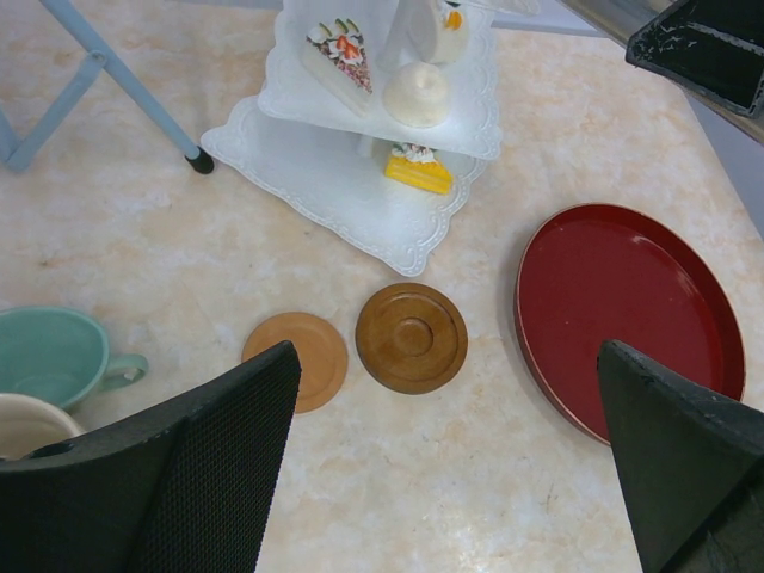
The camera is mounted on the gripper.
> Looking at this photo, which side of the brown disc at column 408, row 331 holds the teal cup, right or left?
left
> If the photo were cut along a vertical line running between the brown disc and the teal cup, which piece would hold the brown disc, the right or left one?
right
